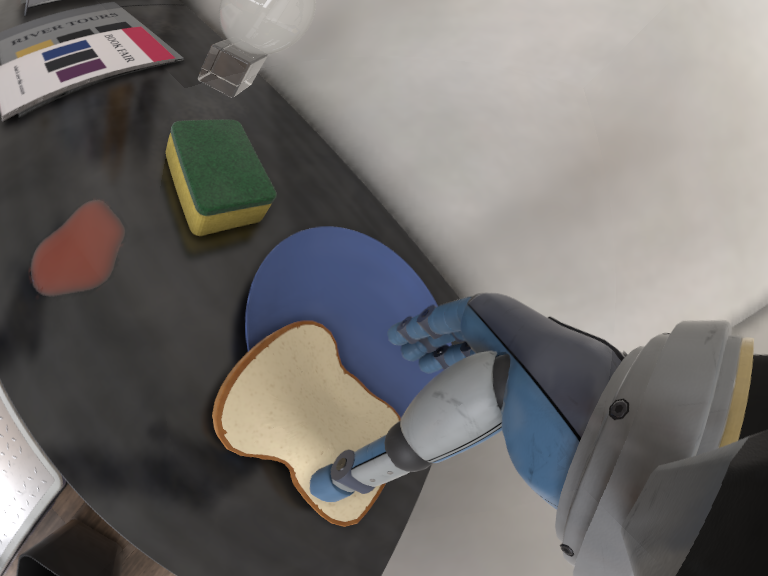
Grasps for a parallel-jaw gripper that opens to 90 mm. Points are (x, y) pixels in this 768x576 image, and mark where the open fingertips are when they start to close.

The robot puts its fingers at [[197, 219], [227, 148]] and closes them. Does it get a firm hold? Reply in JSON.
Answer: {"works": false, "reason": "too_narrow"}

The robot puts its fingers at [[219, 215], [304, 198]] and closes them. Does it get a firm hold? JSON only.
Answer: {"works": false, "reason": "finger_hits_object"}

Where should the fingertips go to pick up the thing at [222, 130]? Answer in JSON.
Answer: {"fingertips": [[171, 213], [273, 204]]}

